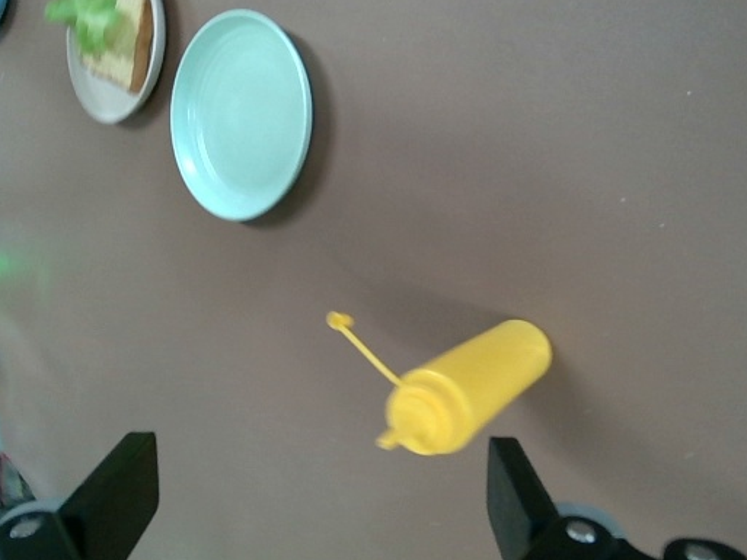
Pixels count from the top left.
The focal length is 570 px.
(1) In 3D, how far are the fingertips from the yellow squeeze bottle at column 446, row 397?
Options: 0.143 metres | 0.092 metres
Solution: 0.143 metres
